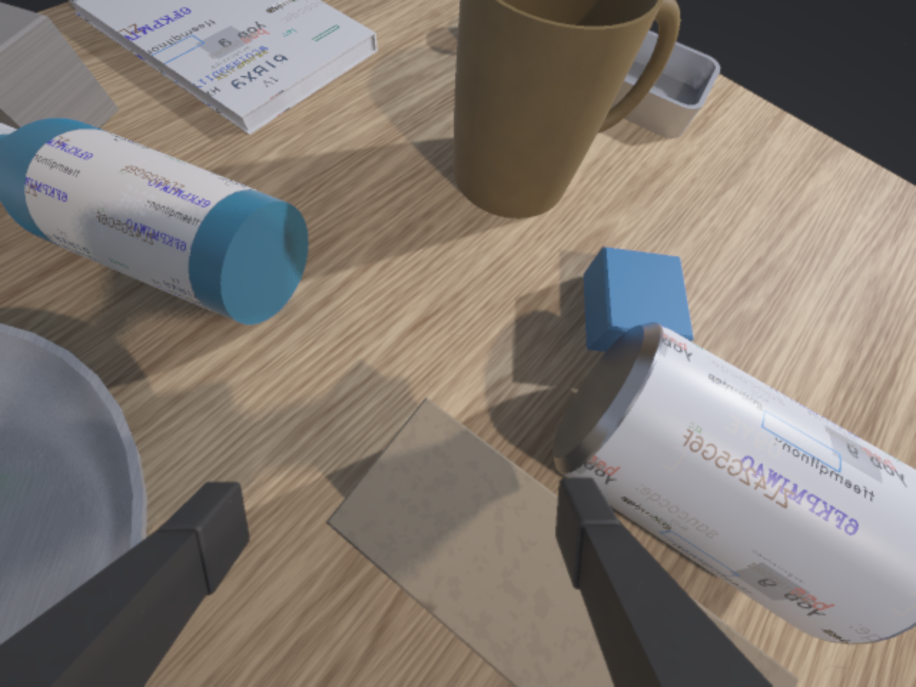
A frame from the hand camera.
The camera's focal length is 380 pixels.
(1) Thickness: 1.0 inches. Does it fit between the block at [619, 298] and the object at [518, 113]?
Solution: Yes
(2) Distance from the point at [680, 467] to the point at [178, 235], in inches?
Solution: About 8.0 inches
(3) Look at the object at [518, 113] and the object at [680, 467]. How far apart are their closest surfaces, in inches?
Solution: About 3.9 inches
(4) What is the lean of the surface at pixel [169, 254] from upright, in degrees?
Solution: About 45°
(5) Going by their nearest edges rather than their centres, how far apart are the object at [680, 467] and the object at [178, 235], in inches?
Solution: About 6.0 inches
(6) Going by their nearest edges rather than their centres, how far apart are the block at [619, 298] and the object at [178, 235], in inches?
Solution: About 6.1 inches
